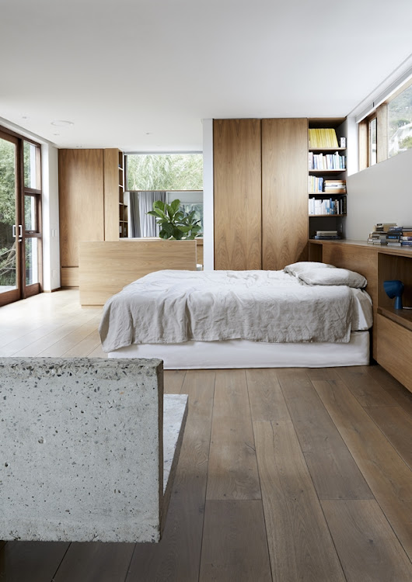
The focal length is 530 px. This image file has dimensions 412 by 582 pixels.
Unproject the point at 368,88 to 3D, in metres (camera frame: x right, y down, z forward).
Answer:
(1.61, -2.01, 5.25)

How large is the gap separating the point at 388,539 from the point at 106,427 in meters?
0.97

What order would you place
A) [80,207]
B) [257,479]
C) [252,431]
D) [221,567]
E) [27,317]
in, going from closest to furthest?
[221,567]
[257,479]
[252,431]
[27,317]
[80,207]

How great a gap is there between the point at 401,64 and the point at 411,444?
355cm

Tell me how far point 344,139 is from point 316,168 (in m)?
0.47

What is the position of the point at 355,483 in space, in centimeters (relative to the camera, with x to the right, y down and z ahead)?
(53, 69, 189)

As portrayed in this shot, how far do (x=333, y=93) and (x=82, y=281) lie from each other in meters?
3.58

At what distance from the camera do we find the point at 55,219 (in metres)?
8.59

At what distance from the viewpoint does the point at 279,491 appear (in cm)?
184

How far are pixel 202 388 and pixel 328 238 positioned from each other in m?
3.78

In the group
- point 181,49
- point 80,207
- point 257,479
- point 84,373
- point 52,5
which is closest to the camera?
point 84,373

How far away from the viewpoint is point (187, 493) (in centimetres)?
183

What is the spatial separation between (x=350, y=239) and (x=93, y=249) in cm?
311

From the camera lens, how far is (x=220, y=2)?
3.32 meters

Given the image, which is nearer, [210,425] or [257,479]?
[257,479]

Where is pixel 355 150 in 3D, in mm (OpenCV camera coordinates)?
(1805, -1702, 6406)

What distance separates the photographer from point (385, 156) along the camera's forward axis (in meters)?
5.39

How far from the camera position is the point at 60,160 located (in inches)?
345

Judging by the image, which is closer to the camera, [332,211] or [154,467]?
[154,467]

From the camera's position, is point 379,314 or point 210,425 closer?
point 210,425

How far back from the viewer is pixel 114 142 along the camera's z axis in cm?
826

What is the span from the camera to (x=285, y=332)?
3.48m

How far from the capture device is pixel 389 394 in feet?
9.71
